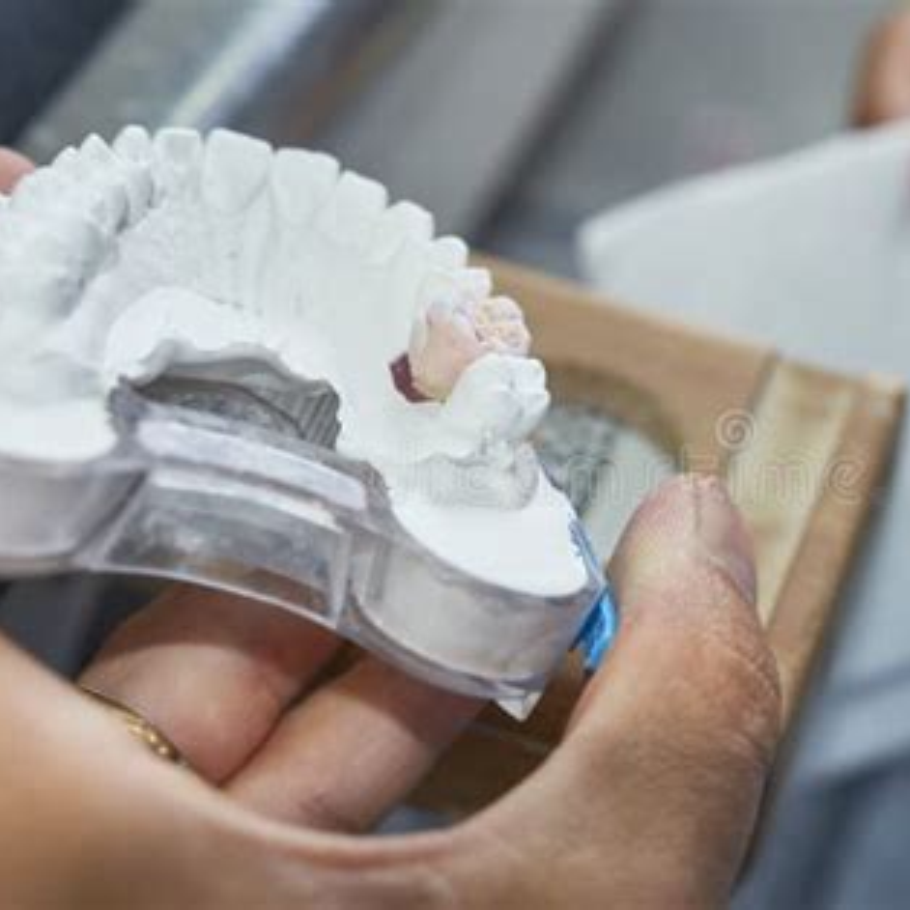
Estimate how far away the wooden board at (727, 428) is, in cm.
41.7
